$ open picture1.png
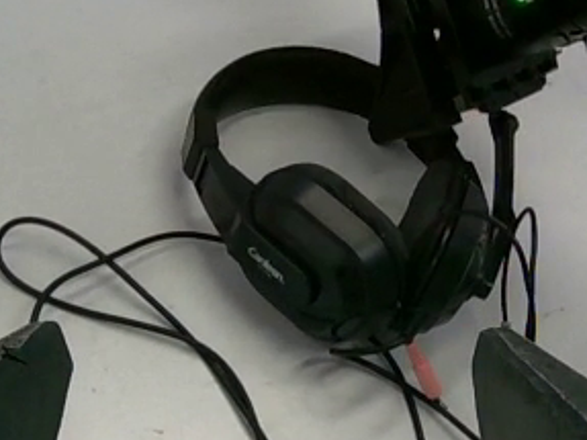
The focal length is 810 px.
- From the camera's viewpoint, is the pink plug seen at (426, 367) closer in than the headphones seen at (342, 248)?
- no
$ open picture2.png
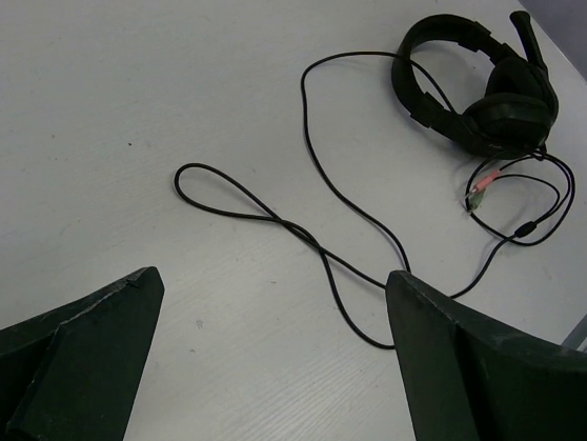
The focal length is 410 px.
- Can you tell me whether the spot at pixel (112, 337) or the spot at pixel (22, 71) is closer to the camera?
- the spot at pixel (112, 337)
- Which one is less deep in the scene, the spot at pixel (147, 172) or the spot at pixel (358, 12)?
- the spot at pixel (147, 172)
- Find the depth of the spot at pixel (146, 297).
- 13.6cm
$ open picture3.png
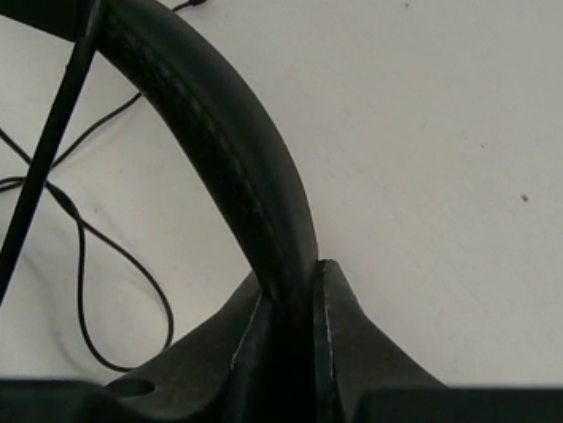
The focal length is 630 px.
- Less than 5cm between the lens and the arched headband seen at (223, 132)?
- no
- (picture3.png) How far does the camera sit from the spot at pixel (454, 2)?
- 57.2cm
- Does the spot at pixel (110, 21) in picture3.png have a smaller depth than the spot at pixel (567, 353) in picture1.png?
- yes
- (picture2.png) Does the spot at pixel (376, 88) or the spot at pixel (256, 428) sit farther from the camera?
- the spot at pixel (376, 88)
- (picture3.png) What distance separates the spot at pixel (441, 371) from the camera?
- 44.0cm
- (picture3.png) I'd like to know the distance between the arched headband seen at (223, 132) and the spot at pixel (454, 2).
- 53.0cm
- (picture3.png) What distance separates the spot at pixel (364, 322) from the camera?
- 11.1cm
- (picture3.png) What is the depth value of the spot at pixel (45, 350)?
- 42.0cm
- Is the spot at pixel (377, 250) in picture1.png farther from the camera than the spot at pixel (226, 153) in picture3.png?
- yes
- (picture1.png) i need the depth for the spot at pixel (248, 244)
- 37.5cm
